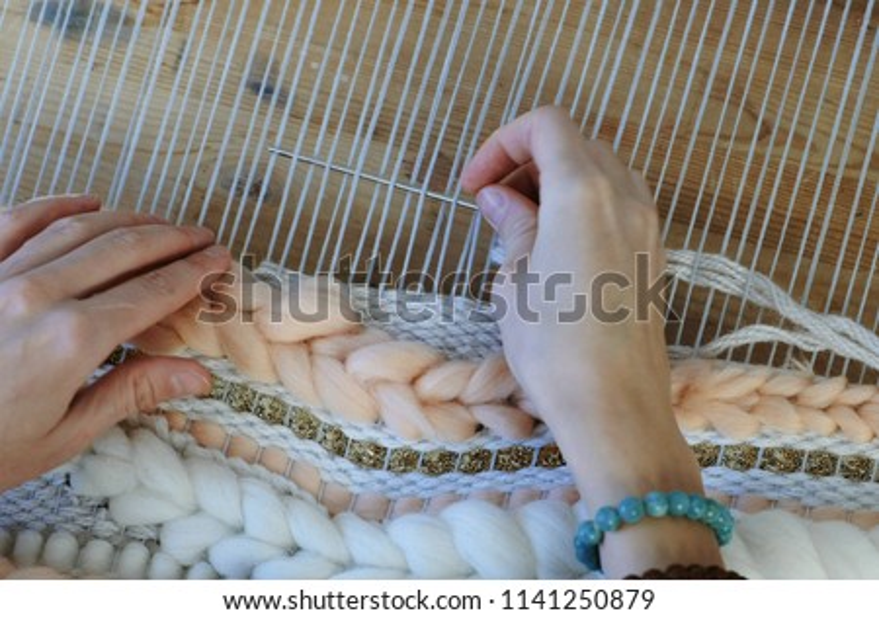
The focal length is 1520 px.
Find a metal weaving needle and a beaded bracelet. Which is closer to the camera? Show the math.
Metal weaving needle: at (376, 178), depth ≈ 74.5 cm
Beaded bracelet: at (653, 510), depth ≈ 58.4 cm
Depths: 58.4 < 74.5
Closer: beaded bracelet
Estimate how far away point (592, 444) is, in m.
0.604
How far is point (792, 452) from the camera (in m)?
0.706
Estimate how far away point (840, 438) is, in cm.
70.5
